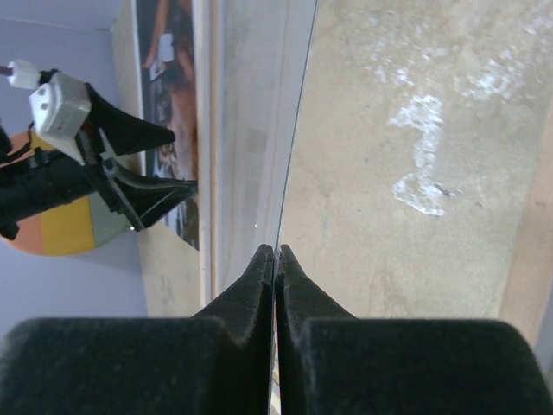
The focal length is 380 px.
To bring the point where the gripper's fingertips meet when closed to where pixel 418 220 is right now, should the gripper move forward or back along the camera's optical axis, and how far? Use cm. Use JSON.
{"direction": "forward", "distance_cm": 4.5}

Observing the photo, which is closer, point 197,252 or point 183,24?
point 183,24

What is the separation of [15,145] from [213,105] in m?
0.20

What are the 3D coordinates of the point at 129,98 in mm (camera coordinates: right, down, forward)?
(-289, -214, 739)

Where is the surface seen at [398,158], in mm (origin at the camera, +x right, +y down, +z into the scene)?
(65, -26, 201)

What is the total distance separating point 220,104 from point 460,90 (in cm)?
25.6

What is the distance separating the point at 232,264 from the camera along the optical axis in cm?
39.5

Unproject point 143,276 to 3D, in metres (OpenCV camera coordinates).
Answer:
(-0.296, 0.153, 0.829)

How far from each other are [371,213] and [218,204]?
21.3 cm

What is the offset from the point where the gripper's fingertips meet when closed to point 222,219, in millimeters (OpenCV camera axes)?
(-57, -5, 258)

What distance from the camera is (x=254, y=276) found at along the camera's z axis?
0.345 feet

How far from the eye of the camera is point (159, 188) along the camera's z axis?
38.8cm

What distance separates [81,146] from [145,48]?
12.01 inches

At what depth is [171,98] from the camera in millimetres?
503

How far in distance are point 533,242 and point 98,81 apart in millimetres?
927

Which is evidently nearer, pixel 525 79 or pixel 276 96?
pixel 525 79

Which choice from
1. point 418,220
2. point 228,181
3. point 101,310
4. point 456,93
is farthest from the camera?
point 101,310

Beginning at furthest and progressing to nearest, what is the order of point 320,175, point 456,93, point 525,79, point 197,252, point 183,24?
1. point 197,252
2. point 183,24
3. point 320,175
4. point 456,93
5. point 525,79

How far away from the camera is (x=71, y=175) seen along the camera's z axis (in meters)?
0.37

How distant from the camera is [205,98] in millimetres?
375

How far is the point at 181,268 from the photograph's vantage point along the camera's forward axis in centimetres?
56.7

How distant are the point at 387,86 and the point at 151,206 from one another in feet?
0.93

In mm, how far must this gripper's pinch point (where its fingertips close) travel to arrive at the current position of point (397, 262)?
92

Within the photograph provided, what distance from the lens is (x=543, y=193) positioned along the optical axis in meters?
0.14

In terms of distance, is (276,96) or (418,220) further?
(276,96)

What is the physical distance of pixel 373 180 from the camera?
0.716ft

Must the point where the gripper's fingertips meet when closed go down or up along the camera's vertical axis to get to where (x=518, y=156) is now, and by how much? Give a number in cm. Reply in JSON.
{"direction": "up", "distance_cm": 3.8}
